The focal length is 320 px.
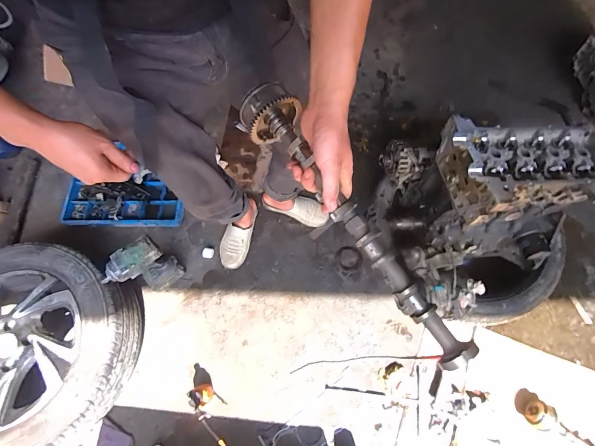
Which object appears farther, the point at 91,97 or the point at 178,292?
the point at 178,292

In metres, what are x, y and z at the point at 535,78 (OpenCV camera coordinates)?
(1.061, -0.646, 1.416)

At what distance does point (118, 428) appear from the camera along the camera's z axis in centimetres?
102.5

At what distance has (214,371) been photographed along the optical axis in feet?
3.479

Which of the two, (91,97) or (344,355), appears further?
(344,355)

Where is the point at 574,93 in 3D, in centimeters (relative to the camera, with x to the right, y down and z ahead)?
(126.1, -59.1, 144.4)

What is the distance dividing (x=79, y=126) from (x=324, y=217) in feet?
2.815

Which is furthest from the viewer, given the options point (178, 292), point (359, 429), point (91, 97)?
point (178, 292)

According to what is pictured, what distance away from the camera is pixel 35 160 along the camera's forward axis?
1400 millimetres

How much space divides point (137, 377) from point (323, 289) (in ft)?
2.226

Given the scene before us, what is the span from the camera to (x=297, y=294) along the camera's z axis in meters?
1.145

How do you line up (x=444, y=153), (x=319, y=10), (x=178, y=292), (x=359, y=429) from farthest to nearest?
1. (x=178, y=292)
2. (x=359, y=429)
3. (x=444, y=153)
4. (x=319, y=10)

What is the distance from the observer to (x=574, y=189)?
77.9 centimetres

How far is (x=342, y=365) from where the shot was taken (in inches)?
41.76

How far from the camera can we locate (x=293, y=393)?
102.5 centimetres

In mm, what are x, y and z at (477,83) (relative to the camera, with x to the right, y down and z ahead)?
(835, -650, 1474)

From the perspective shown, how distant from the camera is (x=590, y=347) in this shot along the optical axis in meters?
1.058

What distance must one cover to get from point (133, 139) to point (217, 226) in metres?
0.722

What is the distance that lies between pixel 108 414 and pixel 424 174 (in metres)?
1.268

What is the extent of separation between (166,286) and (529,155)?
3.838 ft

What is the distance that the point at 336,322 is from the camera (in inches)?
43.70

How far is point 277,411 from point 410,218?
2.465 ft

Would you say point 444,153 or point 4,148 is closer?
point 444,153
